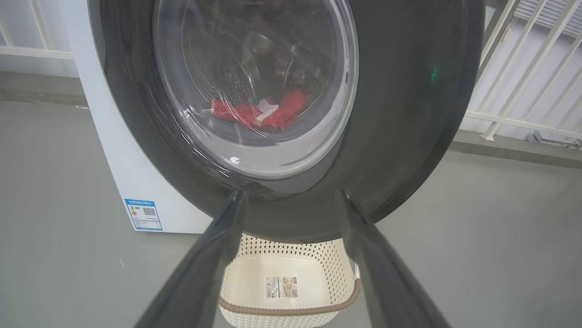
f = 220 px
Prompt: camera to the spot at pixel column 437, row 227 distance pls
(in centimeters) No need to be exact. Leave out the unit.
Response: 79

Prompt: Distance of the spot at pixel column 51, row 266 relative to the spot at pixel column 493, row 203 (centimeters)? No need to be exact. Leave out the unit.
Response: 154

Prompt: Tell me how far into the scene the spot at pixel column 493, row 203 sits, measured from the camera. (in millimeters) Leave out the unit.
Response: 952

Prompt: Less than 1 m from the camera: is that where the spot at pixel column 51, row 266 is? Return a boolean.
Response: true

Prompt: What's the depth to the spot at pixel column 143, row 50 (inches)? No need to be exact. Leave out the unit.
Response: 13

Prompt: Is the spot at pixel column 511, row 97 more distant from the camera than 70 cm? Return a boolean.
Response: true

